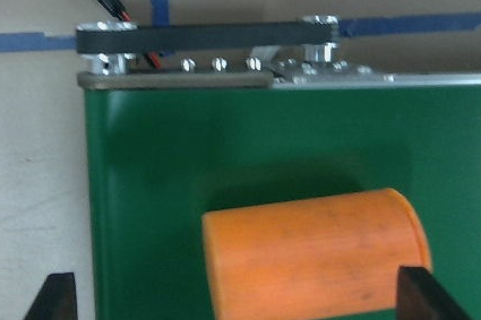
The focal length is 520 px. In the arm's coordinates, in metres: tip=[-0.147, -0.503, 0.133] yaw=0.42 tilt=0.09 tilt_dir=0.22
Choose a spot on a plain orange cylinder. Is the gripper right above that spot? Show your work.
Plain orange cylinder: pixel (292, 261)
Where the gripper would land: (208, 210)
Gap right in the image ≈ 0.031 m
Gap up in the image ≈ -0.015 m
Image right, in the arm's axes = (cos(yaw), sin(yaw)) = (cos(0.42), sin(0.42)) = (0.913, 0.408)
Image up, in the arm's axes = (-sin(yaw), cos(yaw)) = (-0.408, 0.913)
Move = gap right × image right + gap up × image up = 0.031 × (0.913, 0.408) + (-0.015) × (-0.408, 0.913) = (0.034, -0.001) m
Target = tip + move = (-0.147, -0.503) + (0.034, -0.001) = (-0.113, -0.504) m
Distance to move = √(0.034² + (-0.001)²) = 0.034 m
Lined up (within 0.02 m)? 0.034 ≥ 0.02, so no
